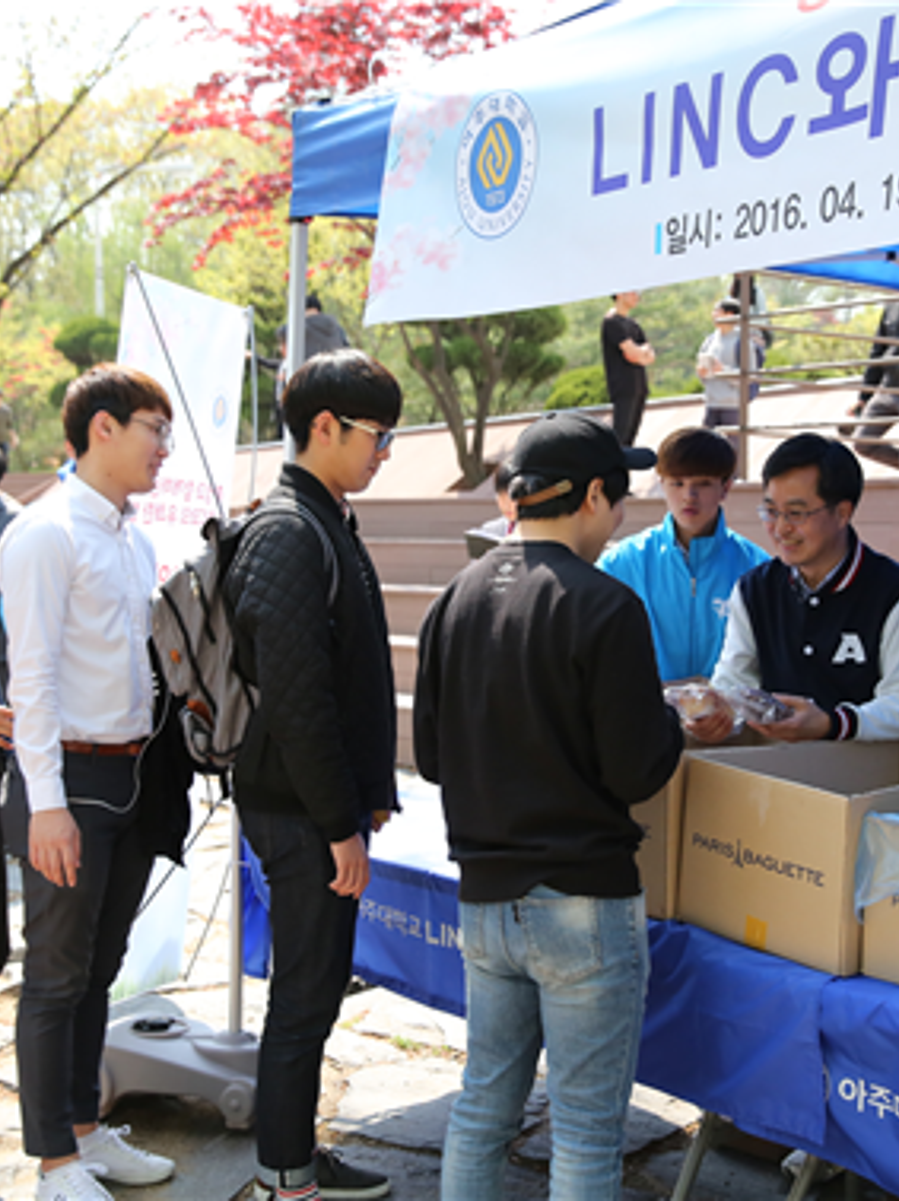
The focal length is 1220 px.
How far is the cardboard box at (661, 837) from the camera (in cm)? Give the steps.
Edge pixels: (681, 758), (670, 919)
Actual size ≈ 31.3 cm
Apparent size = √((681 - 670)² + (919 - 758)²) = 161 px
Distance from the camera = focal length · actual size / apparent size = 1220 · 31.3 / 161 = 237.2 cm
